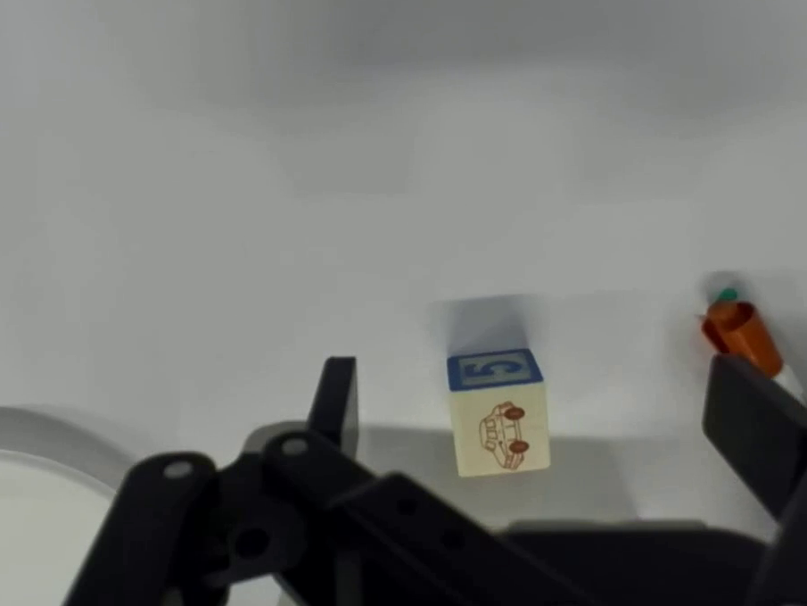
Prompt: I'm about to grab the block. How wide is it? Don't use digits.
Response: twenty-nine millimetres

Prompt: Where along the depth axis is the block, counting from the camera? Don't use digits.
Response: two hundred three millimetres

